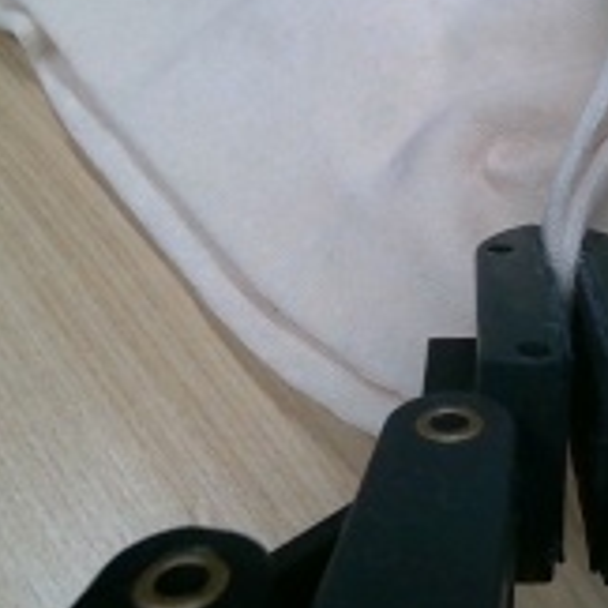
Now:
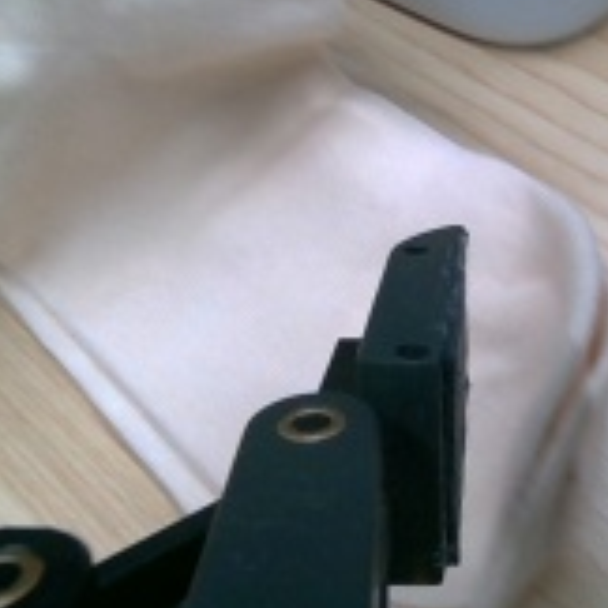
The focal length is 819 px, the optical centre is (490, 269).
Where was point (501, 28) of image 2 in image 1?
out of view
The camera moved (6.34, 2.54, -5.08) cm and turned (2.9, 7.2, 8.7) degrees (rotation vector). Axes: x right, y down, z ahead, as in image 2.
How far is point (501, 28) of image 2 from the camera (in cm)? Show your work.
Match in image 1: out of view, so can't triangulate
Depth by eye: about 19.0 cm
